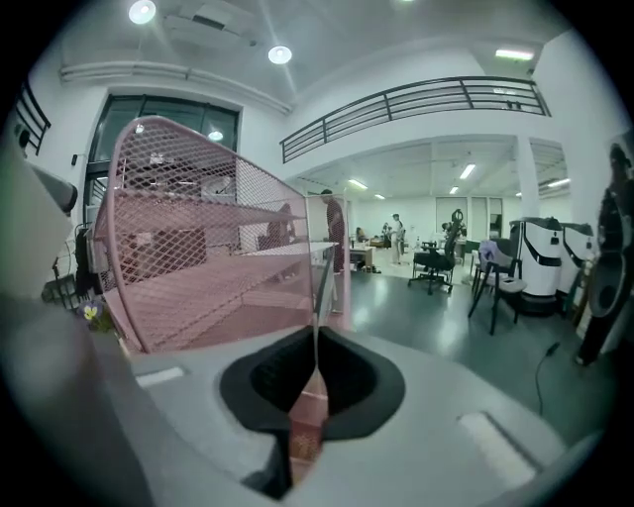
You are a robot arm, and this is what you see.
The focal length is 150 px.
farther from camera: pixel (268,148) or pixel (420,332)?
pixel (268,148)
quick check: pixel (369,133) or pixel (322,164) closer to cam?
pixel (369,133)
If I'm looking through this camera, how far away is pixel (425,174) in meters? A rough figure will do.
~3.5 metres
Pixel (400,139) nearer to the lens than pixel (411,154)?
yes
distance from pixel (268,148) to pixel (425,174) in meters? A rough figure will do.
~4.6 metres
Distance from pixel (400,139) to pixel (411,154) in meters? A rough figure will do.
~0.9 metres
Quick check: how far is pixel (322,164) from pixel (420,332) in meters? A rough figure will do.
~3.4 metres
